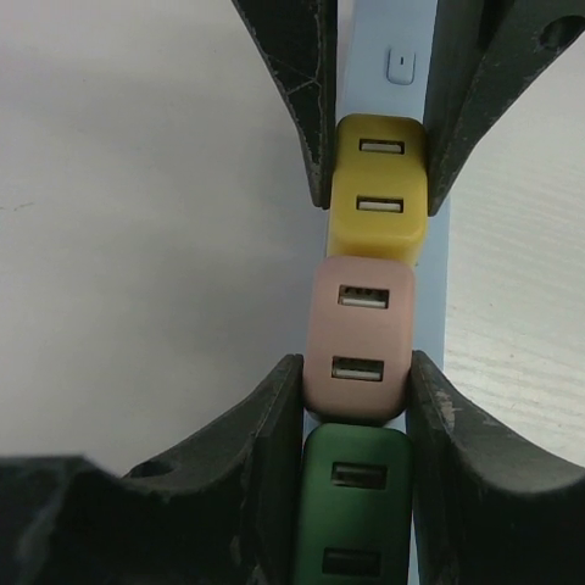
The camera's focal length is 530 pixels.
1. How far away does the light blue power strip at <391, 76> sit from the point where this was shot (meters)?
0.200
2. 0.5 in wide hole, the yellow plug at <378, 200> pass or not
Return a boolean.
False
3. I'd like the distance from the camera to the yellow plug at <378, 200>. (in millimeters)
136
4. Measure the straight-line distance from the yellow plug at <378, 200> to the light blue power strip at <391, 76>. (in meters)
0.087
